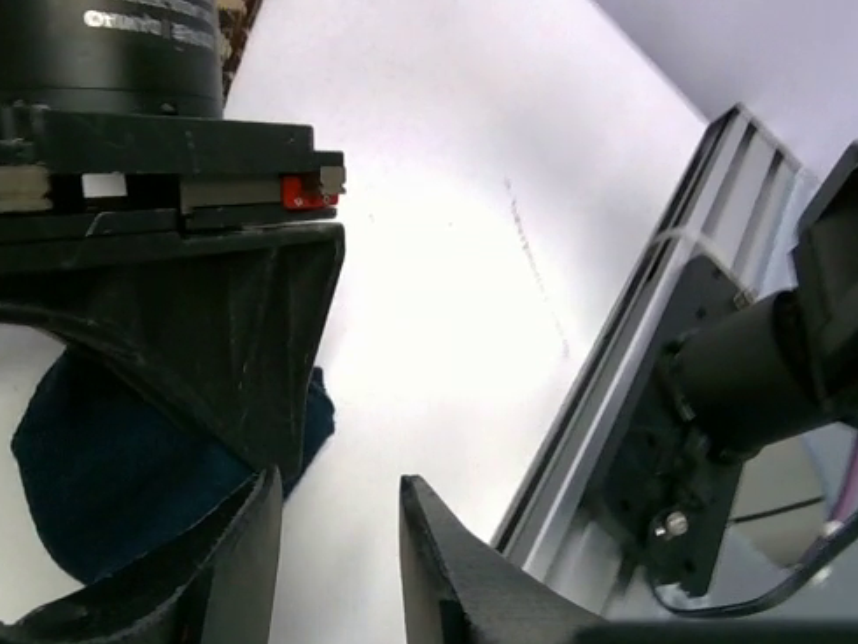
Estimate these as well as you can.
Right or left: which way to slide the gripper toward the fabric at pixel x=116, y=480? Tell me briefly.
Compared with the jaws, the fabric at pixel x=116, y=480 is off to the left.
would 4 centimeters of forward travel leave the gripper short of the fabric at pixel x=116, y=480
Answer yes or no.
no
